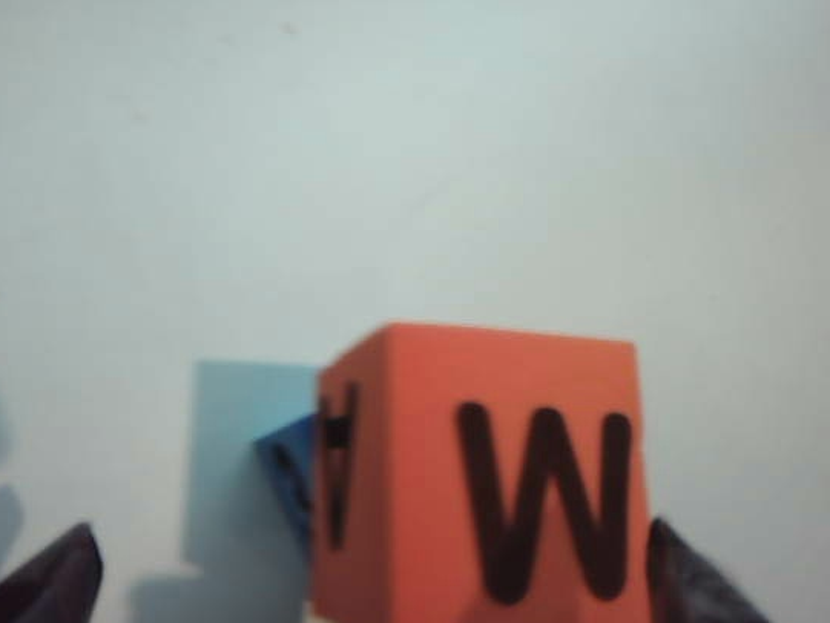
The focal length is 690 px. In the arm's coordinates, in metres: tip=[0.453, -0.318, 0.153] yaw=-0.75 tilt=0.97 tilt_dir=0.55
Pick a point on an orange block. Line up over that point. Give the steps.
Orange block: at (485, 499)
Where the gripper would land: (247, 557)
Offset right in the image ~ 0.021 m
Offset up in the image ~ 0.008 m
Image right, in the arm's axes = (cos(yaw), sin(yaw)) = (cos(-0.75), sin(-0.75)) = (0.732, -0.682)
Image up, in the arm's axes = (-sin(yaw), cos(yaw)) = (0.682, 0.732)
Move = offset right * image right + offset up * image up = 0.021 * (0.732, -0.682) + 0.008 * (0.682, 0.732) = (0.021, -0.008) m
Goal = tip + move = (0.453, -0.318) + (0.021, -0.008) = (0.474, -0.326) m
Distance to move = sqrt(0.021**2 + (-0.008)**2) = 0.022 m
Lined up before moving (within 0.02 m)? 0.022 >= 0.02, so no
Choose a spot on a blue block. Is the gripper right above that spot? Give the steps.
Blue block: at (290, 473)
Where the gripper would land: (247, 557)
Offset right in the image ~ 0.004 m
Offset up in the image ~ 0.019 m
Image right, in the arm's axes = (cos(yaw), sin(yaw)) = (cos(-0.75), sin(-0.75)) = (0.732, -0.682)
Image up, in the arm's axes = (-sin(yaw), cos(yaw)) = (0.682, 0.732)
Move = offset right * image right + offset up * image up = 0.004 * (0.732, -0.682) + 0.019 * (0.682, 0.732) = (0.016, 0.011) m
Goal = tip + move = (0.453, -0.318) + (0.016, 0.011) = (0.469, -0.307) m
Distance to move = sqrt(0.016**2 + 0.011**2) = 0.019 m
Lined up (within 0.02 m)? 0.019 < 0.02, so yes
